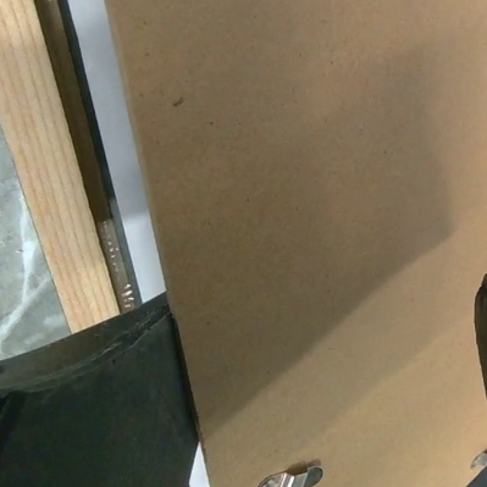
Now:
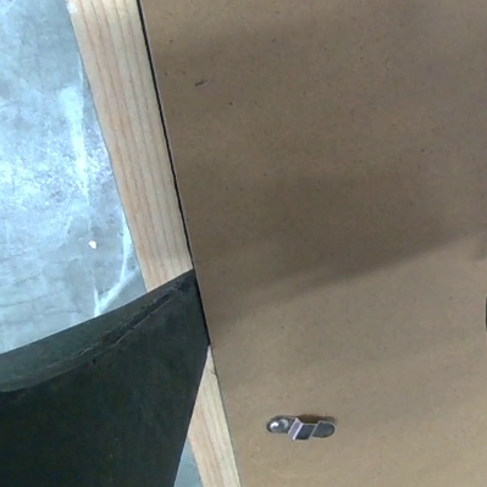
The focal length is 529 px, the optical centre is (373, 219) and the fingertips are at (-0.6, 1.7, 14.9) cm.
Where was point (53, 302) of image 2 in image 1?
out of view
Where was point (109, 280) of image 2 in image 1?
[9, 303]
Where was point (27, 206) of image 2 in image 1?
out of view
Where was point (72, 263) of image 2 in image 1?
out of view
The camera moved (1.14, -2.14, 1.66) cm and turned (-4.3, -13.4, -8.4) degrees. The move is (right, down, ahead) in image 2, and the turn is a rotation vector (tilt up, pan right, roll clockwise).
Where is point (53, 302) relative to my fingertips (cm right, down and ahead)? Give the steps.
Match in image 1: out of view, so can't triangulate
Depth by eye ≈ 17.5 cm
Right of the camera = (x - centre x) · depth / focal length = (53 - 373) · 17.5 / 529 = -10.6 cm
Down from the camera = (y - centre y) · depth / focal length = (302 - 219) · 17.5 / 529 = 2.7 cm
From the fingertips = (right, down, depth) - fingertips = (-10.6, 2.7, 17.5) - (-0.6, 1.7, 14.9) = (-10.0, 1.0, 2.6) cm
Between the fingers? no
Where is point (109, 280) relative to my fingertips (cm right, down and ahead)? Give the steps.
Match in image 1: (9, 303)
Lens distortion: small
Without the rotation = (9, 303) rotated by (4.3, 13.4, 8.4) degrees = (165, 216)
Parallax in y = 216 - 280 = -64 px
Pixels from centre = 216 - 219 = -3 px
Depth = (focal length · move down - pixels from centre · move ahead) / parallax = (529 · (-2.14) - (-3) · 1.66) / (-64) = (-1132.06 - (-4.98)) / (-64) = -1127.08 / (-64) = 17.6 cm
Right of the camera = (x - centre x) · depth / focal length = (109 - 373) · 17.6 / 529 = -8.8 cm
Down from the camera = (y - centre y) · depth / focal length = (280 - 219) · 17.6 / 529 = 2.0 cm
From the fingertips = (right, down, depth) - fingertips = (-8.8, 2.0, 17.6) - (-0.6, 1.7, 14.9) = (-8.2, 0.3, 2.7) cm
Between the fingers? no
